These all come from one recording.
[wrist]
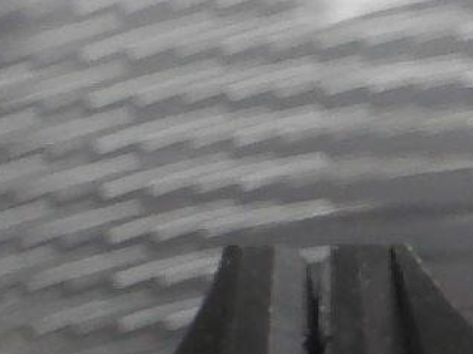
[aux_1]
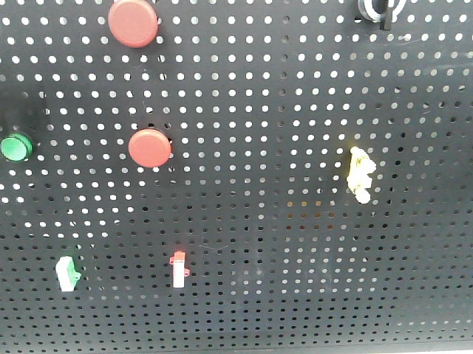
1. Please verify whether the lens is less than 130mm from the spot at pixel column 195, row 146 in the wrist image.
no
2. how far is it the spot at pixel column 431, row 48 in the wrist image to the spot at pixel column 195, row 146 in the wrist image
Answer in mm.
89
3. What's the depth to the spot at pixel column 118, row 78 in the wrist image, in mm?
260
